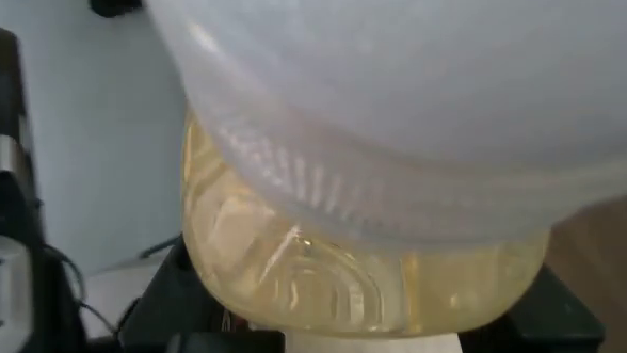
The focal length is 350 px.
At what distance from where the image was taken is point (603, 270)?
386mm

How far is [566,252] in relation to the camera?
1.299ft

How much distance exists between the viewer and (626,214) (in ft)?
1.34

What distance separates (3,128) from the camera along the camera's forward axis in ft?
1.67

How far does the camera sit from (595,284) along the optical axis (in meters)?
0.38

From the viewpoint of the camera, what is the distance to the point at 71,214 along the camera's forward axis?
3.818 ft
